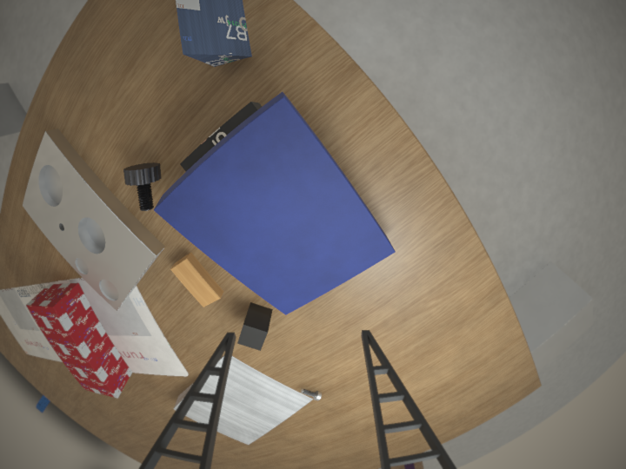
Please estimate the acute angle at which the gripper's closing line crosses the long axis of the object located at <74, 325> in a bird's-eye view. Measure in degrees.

84 deg

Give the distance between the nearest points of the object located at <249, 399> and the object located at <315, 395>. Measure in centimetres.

1.3 centimeters

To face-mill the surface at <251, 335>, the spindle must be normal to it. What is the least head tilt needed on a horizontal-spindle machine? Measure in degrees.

90 deg

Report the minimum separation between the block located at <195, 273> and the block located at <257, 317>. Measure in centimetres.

3.3 centimeters

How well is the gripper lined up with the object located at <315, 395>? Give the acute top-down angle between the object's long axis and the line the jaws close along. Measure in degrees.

31 deg

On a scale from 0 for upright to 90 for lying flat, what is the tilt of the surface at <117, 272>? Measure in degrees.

90 deg

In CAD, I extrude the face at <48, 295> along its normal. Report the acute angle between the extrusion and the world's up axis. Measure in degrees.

90 deg

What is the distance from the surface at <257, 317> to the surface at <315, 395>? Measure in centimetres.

18.1 centimeters

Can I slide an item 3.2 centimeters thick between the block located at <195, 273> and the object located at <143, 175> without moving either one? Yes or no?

Yes

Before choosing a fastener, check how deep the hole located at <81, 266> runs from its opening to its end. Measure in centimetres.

0.3 centimeters

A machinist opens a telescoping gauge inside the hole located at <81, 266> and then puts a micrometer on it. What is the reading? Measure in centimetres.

2.5 centimeters

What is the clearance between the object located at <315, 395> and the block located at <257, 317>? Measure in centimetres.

12.9 centimeters

